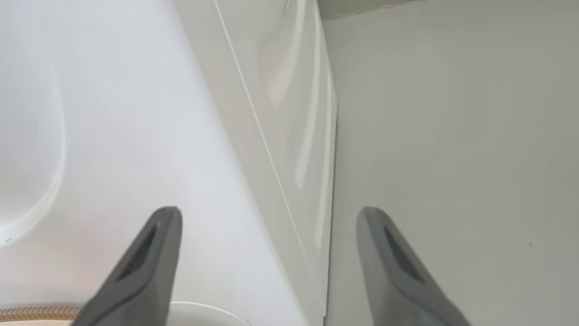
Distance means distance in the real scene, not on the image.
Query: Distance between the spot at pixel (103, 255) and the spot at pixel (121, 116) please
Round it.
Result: 15 cm
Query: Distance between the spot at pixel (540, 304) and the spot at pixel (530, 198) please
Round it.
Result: 14 cm
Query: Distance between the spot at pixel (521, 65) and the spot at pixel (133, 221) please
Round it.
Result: 66 cm
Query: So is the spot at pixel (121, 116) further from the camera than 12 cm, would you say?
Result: yes
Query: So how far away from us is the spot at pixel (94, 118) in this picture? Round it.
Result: 24 cm
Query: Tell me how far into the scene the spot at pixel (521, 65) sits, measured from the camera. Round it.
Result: 72 cm
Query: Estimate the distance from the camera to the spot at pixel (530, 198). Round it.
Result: 53 cm
